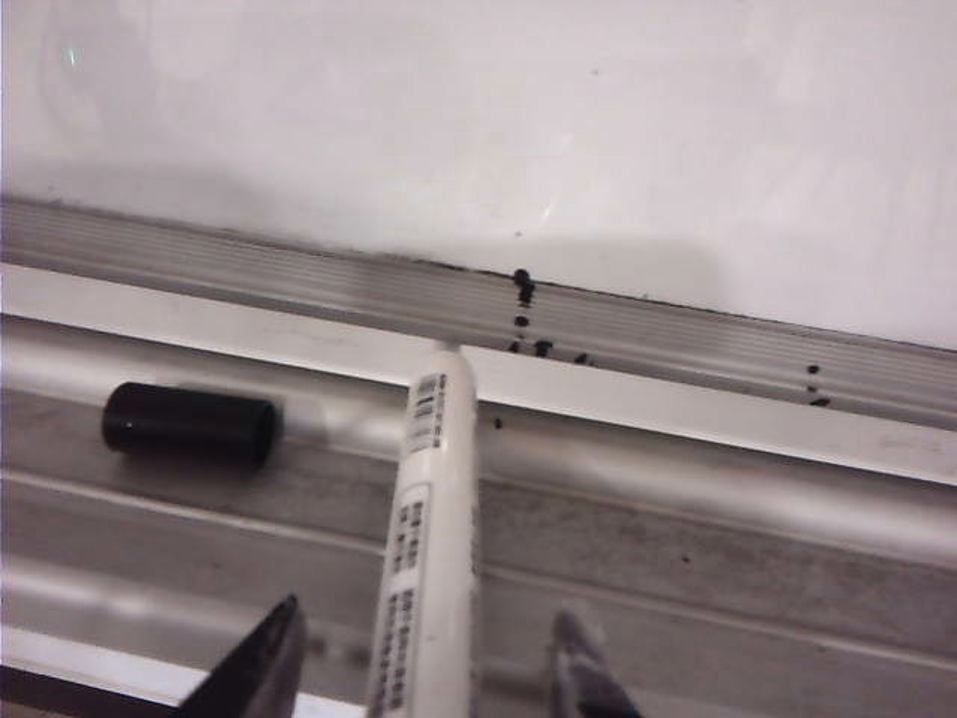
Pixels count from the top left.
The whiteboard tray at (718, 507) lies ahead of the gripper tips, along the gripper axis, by 5cm.
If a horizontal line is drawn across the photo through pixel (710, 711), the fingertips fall above it.
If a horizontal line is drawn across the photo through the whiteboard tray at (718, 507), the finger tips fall below it.
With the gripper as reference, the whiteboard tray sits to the right.
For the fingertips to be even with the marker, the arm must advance 1cm.
